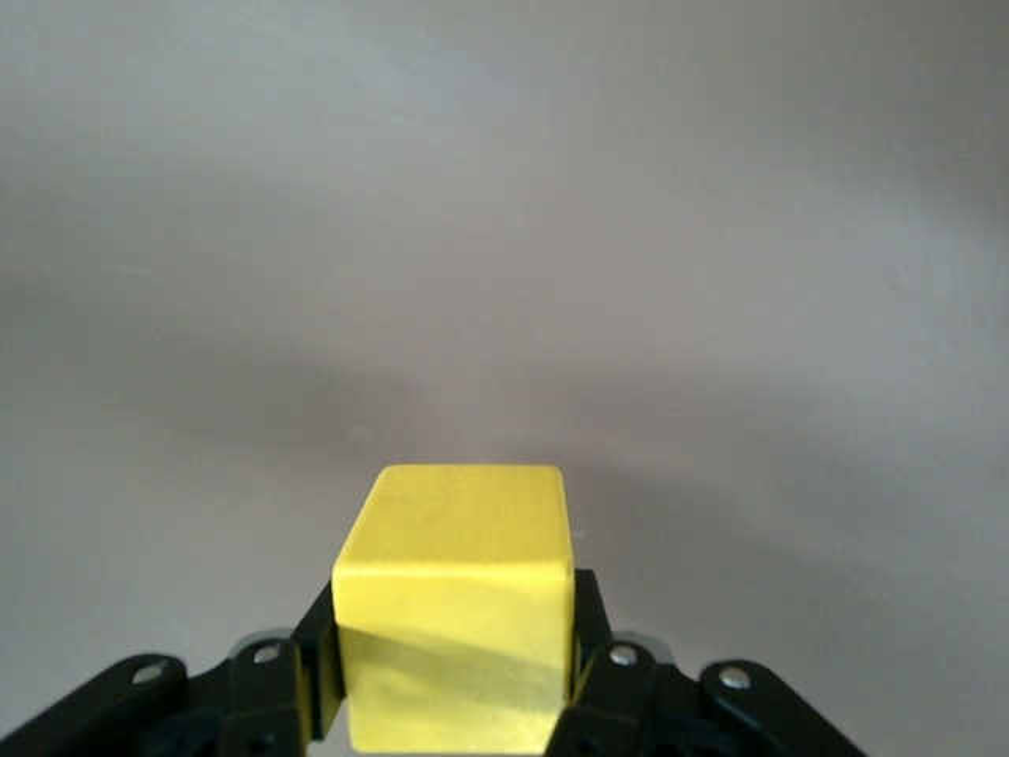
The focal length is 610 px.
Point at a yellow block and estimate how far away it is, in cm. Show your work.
Pixel: (453, 571)
Opposite edges: (335, 609), (573, 609)
Size in pixels = 573 - 335 = 238 px
Real size: about 4.9 cm
Depth = focal length * real size / size in pixels = 610 * 4.9 / 238 = 12.6 cm
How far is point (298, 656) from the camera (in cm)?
11.4
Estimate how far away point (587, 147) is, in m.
0.25
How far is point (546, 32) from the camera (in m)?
0.24
